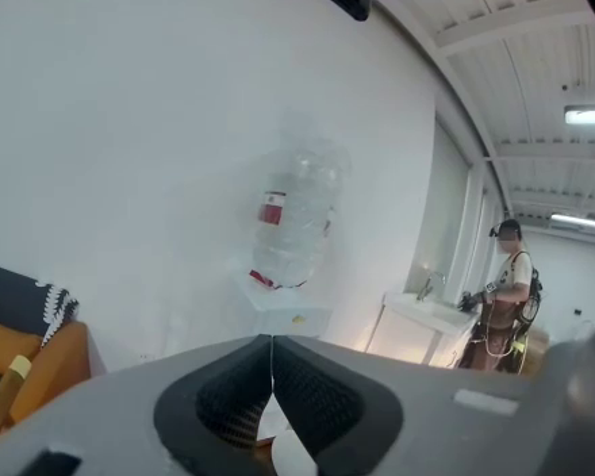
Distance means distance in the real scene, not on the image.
Q: distance between the spot at pixel (356, 127) and the spot at pixel (413, 191)? 68.1cm
If you stretched a string from the spot at pixel (363, 200) straight to the spot at pixel (89, 173), how long would it be? 123.0cm
which is deeper the spot at pixel (207, 330) or the spot at pixel (413, 191) the spot at pixel (413, 191)
